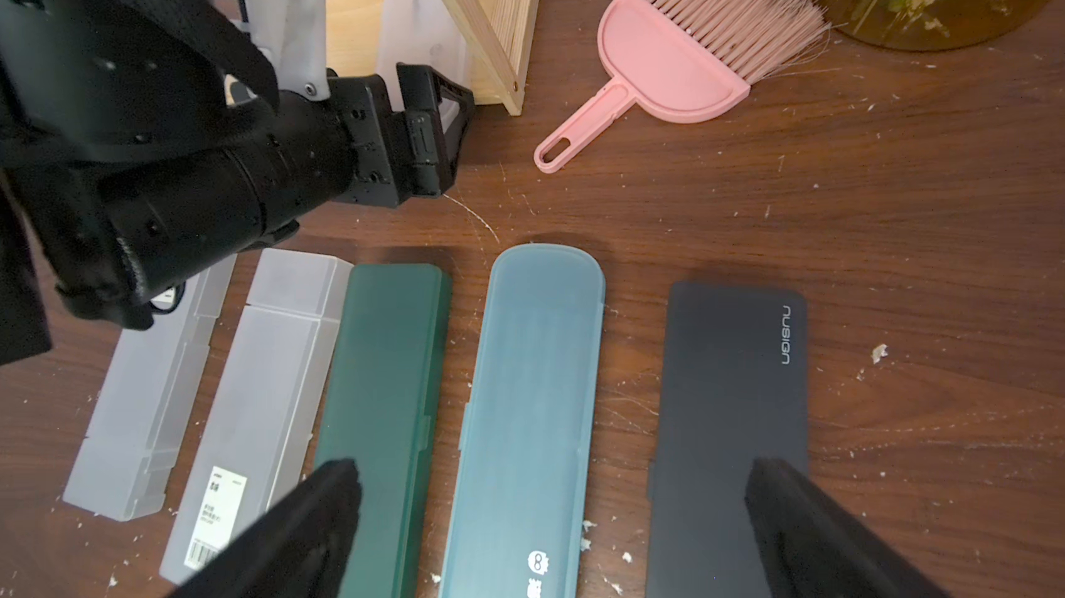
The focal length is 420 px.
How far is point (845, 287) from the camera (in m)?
0.234
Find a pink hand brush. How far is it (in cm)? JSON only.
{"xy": [695, 36], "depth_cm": 29.9}
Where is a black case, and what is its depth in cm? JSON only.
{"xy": [732, 396], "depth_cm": 21.5}
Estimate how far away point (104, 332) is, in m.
0.406
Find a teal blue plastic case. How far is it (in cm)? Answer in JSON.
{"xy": [511, 566], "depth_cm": 22.7}
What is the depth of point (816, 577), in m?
0.074
